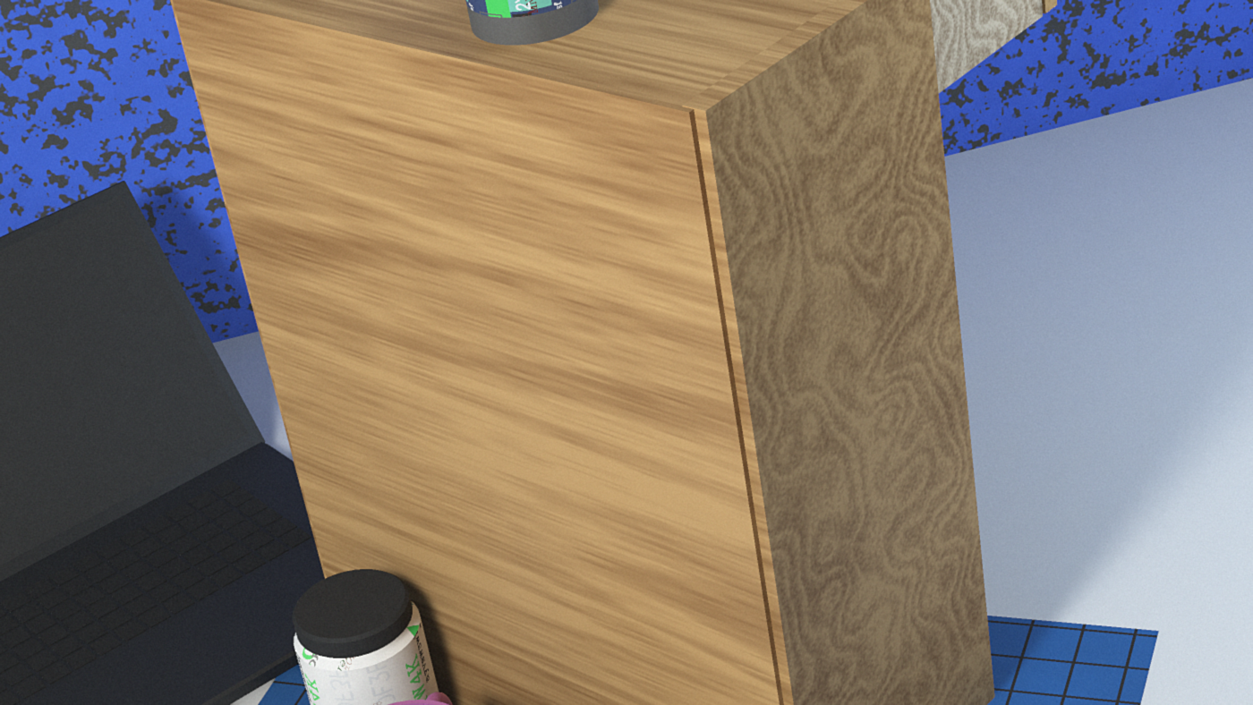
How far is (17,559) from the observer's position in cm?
171.6

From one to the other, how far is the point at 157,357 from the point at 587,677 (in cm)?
53.2

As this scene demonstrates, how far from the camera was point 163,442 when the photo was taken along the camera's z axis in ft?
5.83

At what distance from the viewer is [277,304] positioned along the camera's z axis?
1.43m

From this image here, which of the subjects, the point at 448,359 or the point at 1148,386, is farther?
the point at 1148,386

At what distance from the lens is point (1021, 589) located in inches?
61.01

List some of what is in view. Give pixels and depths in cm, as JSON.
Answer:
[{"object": "jar", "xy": [362, 641], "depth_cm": 142.6}]

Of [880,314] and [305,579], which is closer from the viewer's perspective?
[880,314]

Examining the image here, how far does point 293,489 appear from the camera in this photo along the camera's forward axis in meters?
1.75

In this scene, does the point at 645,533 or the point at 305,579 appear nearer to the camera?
the point at 645,533

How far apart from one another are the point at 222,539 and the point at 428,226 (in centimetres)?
49.5

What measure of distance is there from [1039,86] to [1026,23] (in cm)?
70.9

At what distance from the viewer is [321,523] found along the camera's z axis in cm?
151.7

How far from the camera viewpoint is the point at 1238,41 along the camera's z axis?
207.4 cm

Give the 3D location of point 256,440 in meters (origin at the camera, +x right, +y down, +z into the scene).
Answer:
(-0.273, 0.065, 1.811)

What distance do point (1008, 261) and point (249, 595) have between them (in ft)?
2.12

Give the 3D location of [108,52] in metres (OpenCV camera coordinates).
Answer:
(-0.388, -0.225, 1.838)

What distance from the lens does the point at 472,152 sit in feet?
4.05
